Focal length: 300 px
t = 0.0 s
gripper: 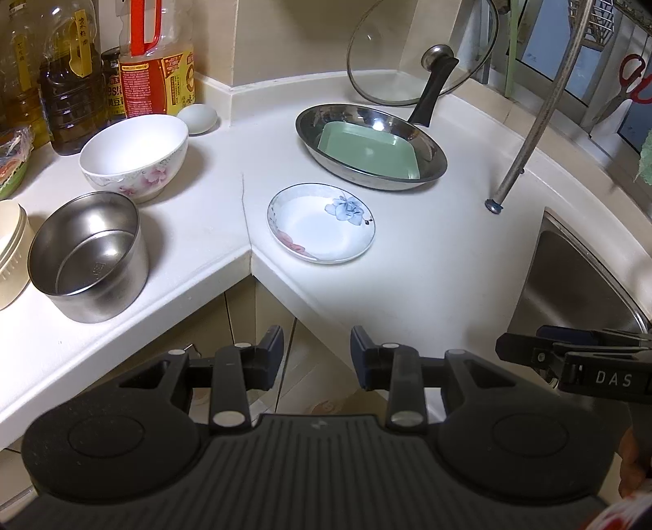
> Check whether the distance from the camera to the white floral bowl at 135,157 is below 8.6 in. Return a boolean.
False
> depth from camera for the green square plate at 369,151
16.3 in
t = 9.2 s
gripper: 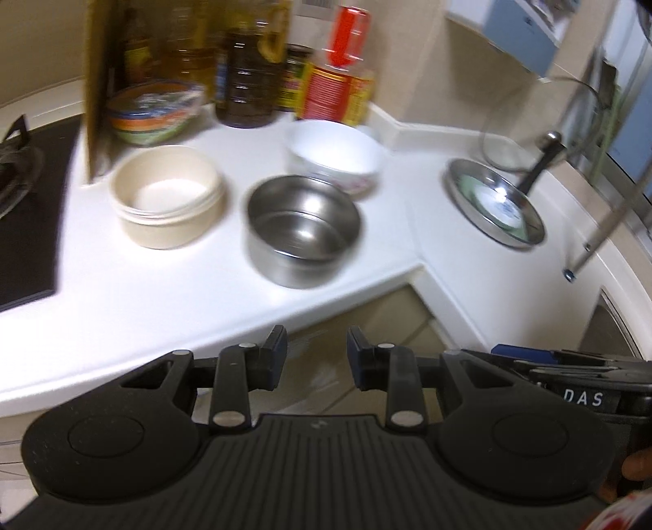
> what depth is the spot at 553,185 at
23.9 in
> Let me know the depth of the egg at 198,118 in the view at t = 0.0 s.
14.3 in
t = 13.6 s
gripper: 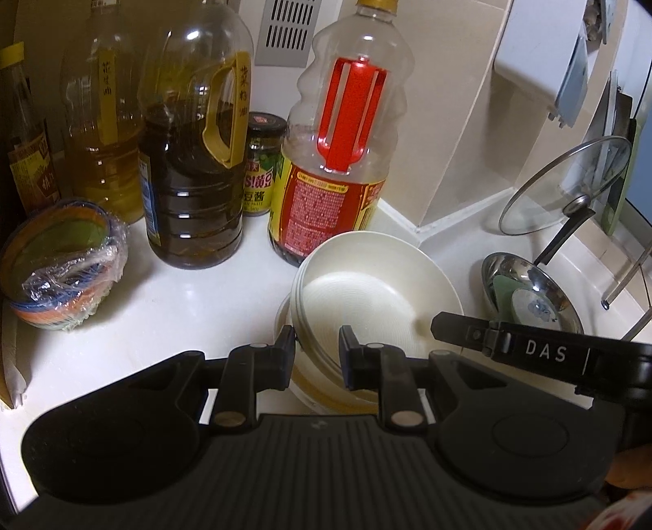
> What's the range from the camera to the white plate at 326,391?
6.3 in
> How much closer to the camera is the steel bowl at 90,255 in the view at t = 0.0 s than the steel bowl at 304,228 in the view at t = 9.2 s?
3.8 in
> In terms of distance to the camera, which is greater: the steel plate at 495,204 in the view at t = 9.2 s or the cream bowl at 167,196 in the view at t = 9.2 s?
The steel plate
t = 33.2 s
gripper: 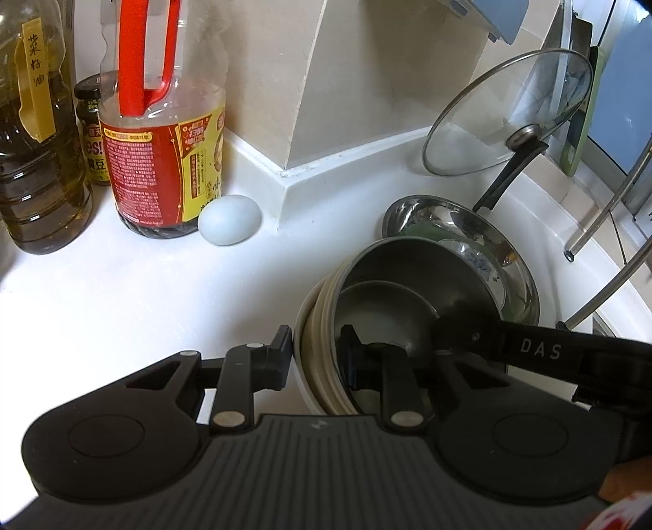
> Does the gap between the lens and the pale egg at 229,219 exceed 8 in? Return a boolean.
True
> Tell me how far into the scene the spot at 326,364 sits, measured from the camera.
4.5 in
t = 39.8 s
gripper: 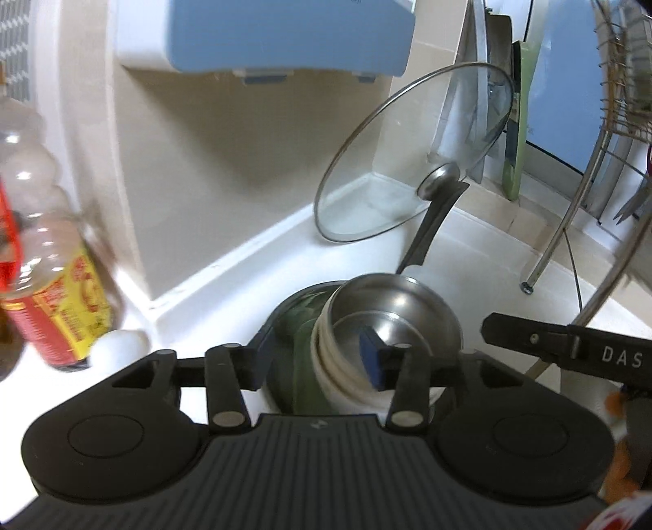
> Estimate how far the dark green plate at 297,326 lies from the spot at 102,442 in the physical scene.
10.4 in
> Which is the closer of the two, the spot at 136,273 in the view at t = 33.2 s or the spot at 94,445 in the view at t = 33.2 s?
The spot at 94,445 in the view at t = 33.2 s
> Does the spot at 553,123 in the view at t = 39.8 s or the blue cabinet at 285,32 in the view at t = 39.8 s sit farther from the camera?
The spot at 553,123 in the view at t = 39.8 s
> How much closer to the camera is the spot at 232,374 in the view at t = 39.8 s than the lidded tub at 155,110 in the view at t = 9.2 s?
9.2 in
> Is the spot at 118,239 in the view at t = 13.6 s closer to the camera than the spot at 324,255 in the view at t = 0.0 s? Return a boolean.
True
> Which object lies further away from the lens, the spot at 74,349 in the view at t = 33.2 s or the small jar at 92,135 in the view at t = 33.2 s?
The small jar at 92,135 in the view at t = 33.2 s
